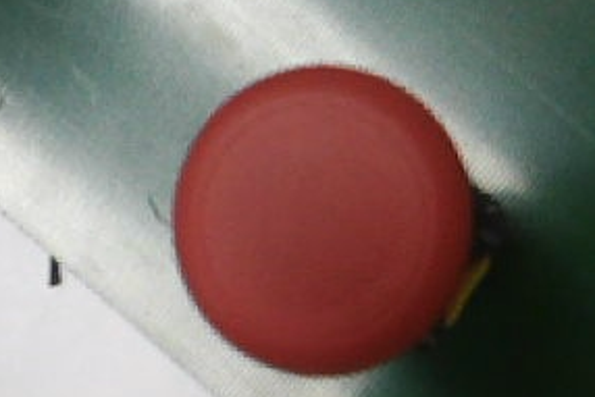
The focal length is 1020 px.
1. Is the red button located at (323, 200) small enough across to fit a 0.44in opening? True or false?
false
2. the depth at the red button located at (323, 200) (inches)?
3.5
